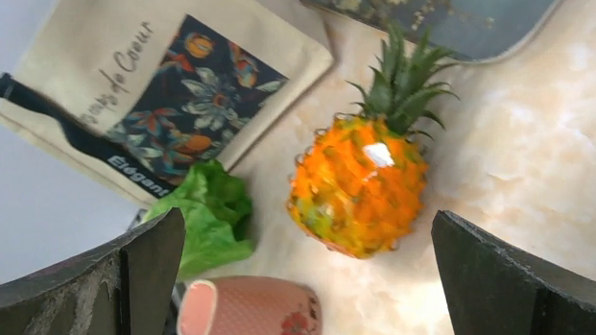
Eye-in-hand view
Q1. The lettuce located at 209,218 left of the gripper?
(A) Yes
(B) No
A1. (A)

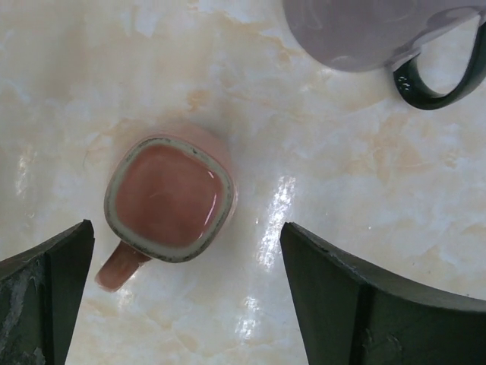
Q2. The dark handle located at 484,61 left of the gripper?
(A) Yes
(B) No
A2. (B)

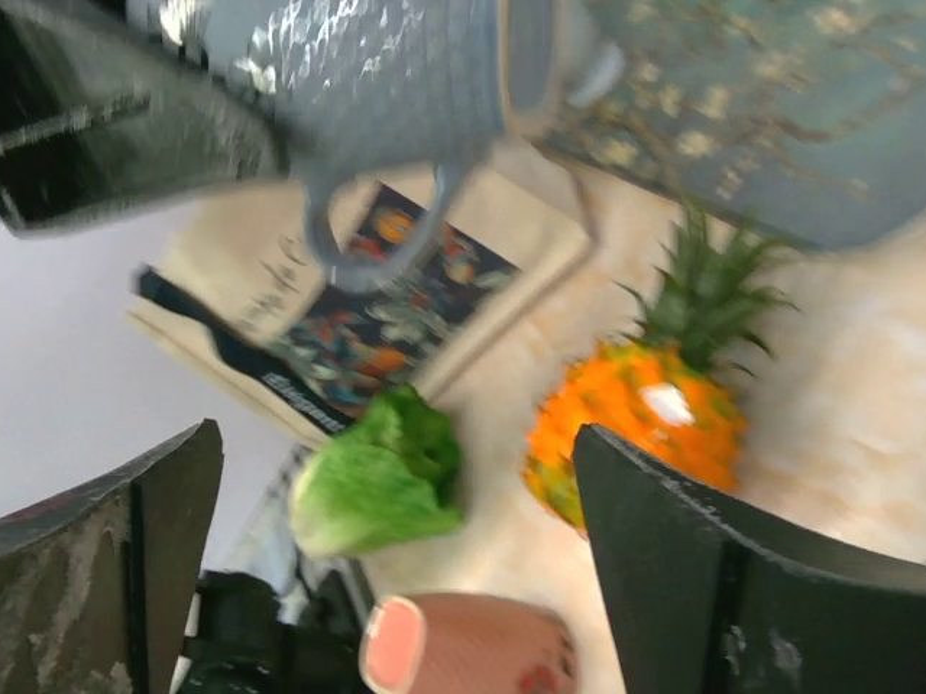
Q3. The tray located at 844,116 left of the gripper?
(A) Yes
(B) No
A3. (B)

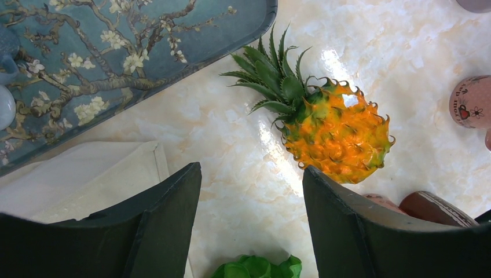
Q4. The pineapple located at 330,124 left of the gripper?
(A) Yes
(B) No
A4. (B)

